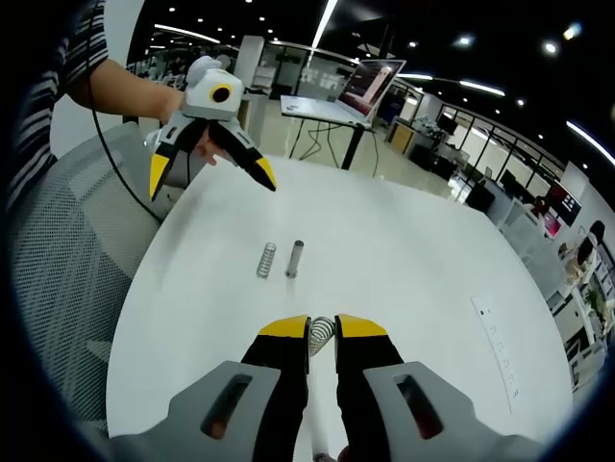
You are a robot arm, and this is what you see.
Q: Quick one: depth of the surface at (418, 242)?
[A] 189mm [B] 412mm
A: B
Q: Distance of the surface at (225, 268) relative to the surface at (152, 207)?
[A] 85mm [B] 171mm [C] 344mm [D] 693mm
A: B
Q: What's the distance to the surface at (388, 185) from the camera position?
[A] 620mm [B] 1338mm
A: A
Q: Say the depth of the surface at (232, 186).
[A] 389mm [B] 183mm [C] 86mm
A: A
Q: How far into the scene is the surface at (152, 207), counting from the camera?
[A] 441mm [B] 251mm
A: B
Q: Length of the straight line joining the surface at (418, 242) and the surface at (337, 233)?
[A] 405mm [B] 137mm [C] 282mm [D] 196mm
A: D
